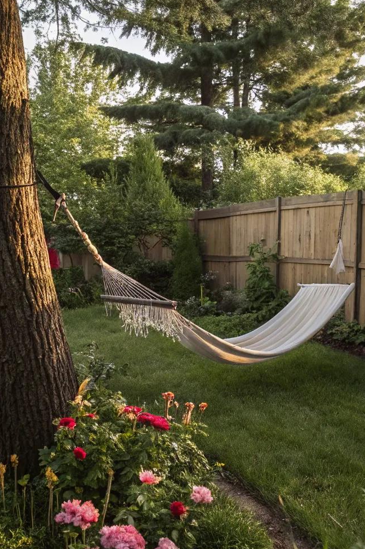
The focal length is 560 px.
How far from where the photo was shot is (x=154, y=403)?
12.3 ft

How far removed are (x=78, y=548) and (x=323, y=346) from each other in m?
4.04

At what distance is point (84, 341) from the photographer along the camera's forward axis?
5.91 meters

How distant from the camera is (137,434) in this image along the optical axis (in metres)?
2.14

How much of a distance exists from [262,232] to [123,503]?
18.1 ft

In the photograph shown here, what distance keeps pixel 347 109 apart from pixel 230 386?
1170cm

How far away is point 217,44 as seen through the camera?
12974 millimetres

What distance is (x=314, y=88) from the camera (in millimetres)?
13527

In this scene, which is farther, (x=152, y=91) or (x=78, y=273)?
(x=152, y=91)

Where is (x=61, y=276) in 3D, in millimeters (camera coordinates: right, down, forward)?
(-2096, 30, 9732)

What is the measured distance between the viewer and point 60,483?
1938 millimetres

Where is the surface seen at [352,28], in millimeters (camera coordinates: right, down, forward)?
(3881, -5607, 12628)

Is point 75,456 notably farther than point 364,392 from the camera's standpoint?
No

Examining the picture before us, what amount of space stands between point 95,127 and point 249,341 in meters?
16.5

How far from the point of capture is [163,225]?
9.59 meters

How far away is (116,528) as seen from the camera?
5.12ft

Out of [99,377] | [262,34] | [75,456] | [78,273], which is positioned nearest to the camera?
[75,456]

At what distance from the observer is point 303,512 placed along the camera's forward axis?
2.22m

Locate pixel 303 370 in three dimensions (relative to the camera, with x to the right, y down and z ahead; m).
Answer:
(0.98, 0.78, 4.47)

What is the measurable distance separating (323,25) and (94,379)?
3979mm

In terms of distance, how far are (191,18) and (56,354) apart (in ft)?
13.0

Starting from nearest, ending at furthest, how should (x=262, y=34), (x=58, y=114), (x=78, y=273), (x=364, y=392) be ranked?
(x=364, y=392)
(x=78, y=273)
(x=262, y=34)
(x=58, y=114)

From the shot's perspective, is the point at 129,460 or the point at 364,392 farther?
the point at 364,392
